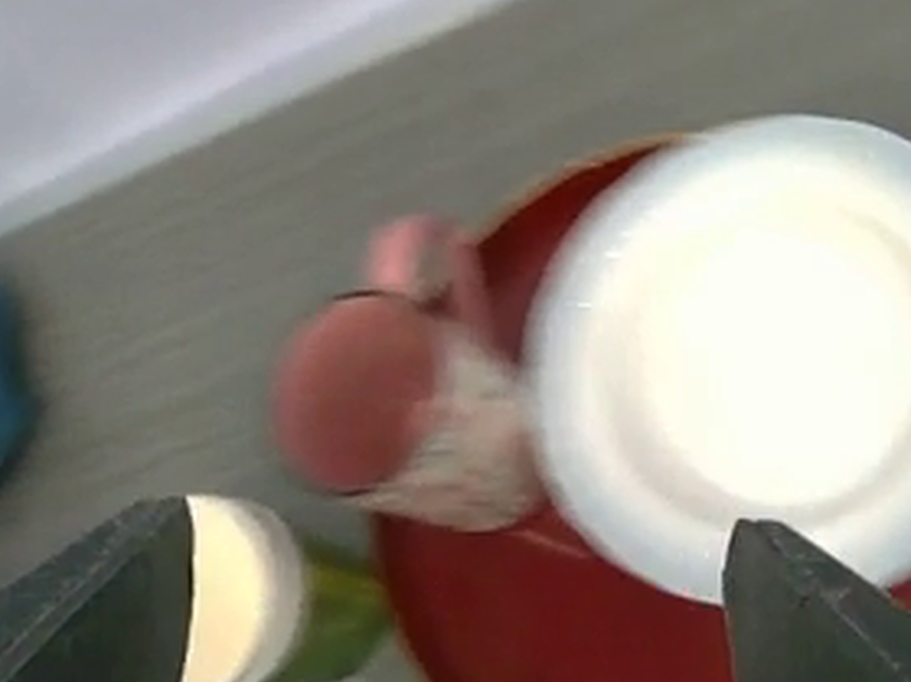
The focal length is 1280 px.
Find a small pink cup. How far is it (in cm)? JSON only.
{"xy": [396, 403], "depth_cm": 51.7}
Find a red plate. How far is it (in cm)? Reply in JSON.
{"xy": [586, 677], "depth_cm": 57.5}
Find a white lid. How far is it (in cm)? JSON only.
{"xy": [788, 321], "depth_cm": 55.0}
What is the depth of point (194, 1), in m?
0.710
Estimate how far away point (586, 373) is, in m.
0.569
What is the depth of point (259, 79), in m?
0.765
